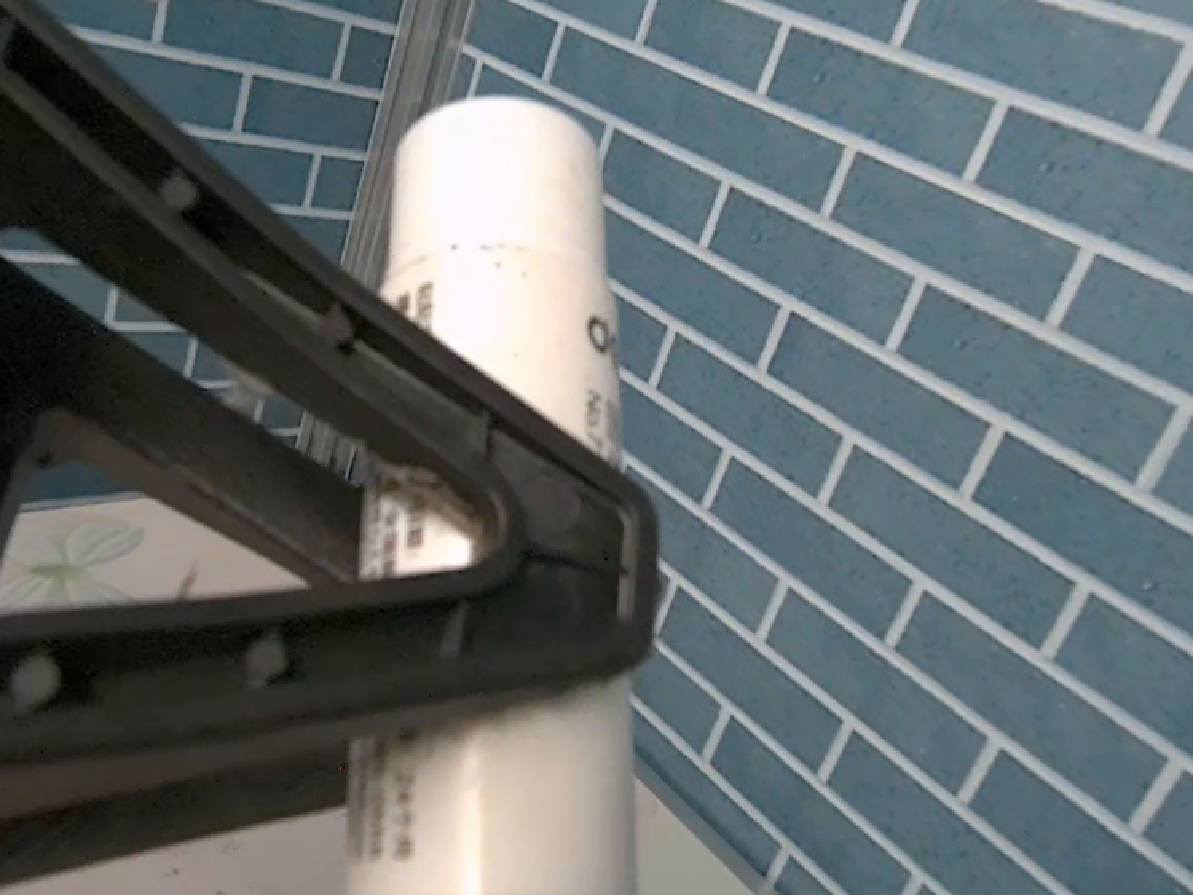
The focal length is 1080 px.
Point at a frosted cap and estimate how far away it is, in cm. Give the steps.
Position in the image: (493, 166)
Endpoints: (395, 187), (602, 184)
Span in pixels = √((602 - 395)² + (187 - 184)²) = 207 px
Actual span ≈ 2.2 cm
Distance from the camera = focal length × actual span / span in pixels = 1080 × 2.2 / 207 = 11.5 cm
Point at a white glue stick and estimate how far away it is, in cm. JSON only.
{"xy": [493, 804], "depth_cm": 8.3}
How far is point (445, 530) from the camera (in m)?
0.09
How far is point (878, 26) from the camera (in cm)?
53.0
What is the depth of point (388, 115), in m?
0.74
